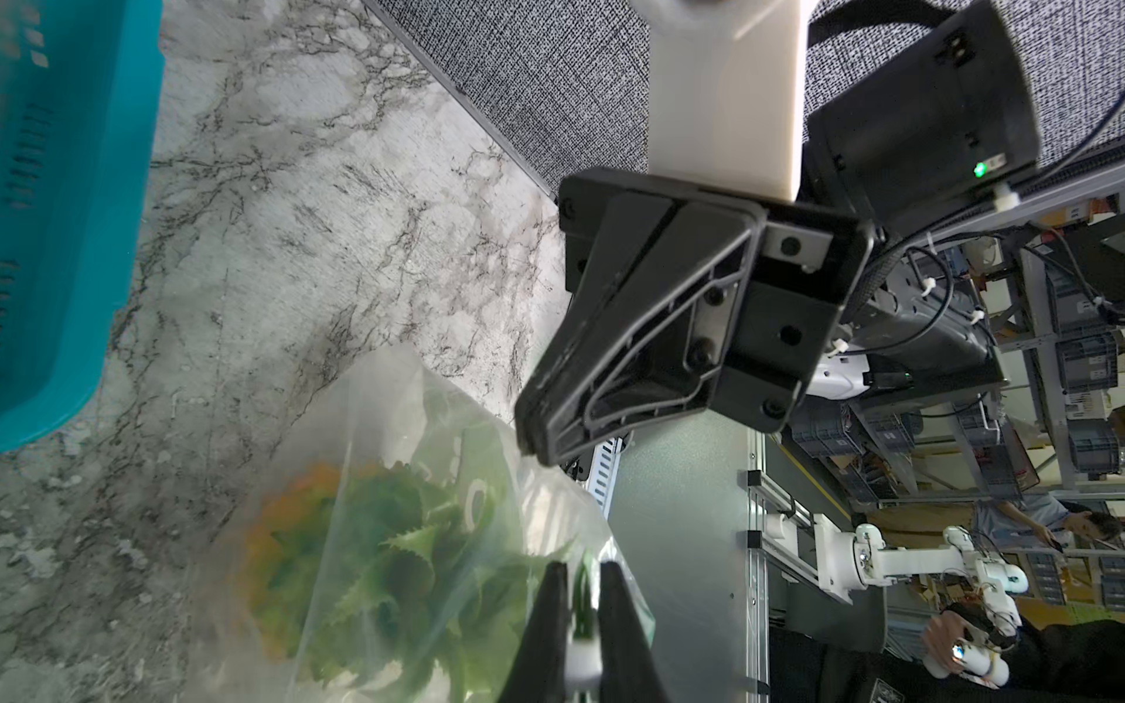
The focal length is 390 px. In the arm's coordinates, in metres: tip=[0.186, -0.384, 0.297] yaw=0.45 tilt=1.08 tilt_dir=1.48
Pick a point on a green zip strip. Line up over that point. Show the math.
Green zip strip: at (582, 587)
Spot straight below the gripper: (304, 549)
Offset right in the picture ≈ -0.004 m
Offset up in the picture ≈ 0.000 m
Picture right, in the arm's axes = (cos(yaw), sin(yaw)) = (cos(0.45), sin(0.45)) = (0.900, 0.435)
Picture up, in the arm's axes = (-sin(yaw), cos(yaw)) = (-0.435, 0.900)
Move = offset right × picture right + offset up × picture up = -0.004 × (0.900, 0.435) + 0.000 × (-0.435, 0.900) = (-0.004, -0.002) m
Goal = tip + move = (0.186, -0.384) + (-0.004, -0.002) = (0.182, -0.386) m
Length of the move = √((-0.004)² + (-0.002)²) = 0.004 m
Lined up before the move (within 0.02 m)? 0.004 < 0.02, so yes
